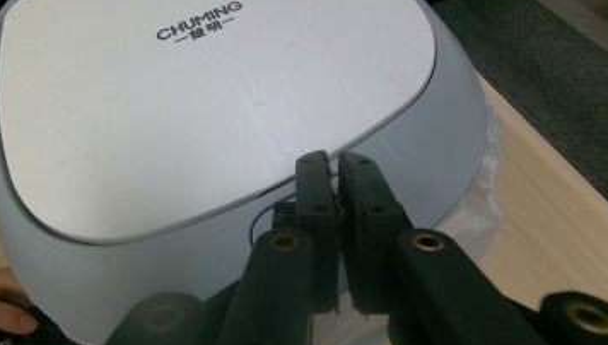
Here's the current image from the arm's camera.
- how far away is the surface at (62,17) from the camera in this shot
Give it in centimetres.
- That's 16.0 cm.
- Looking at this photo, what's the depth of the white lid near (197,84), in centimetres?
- 12.6 cm, roughly.
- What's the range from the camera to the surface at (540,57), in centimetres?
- The camera is 129.0 cm from the surface at (540,57).
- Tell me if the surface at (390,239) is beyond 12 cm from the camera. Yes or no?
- no
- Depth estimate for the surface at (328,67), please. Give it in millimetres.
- 127 mm, roughly.
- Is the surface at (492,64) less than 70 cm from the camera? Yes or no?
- no
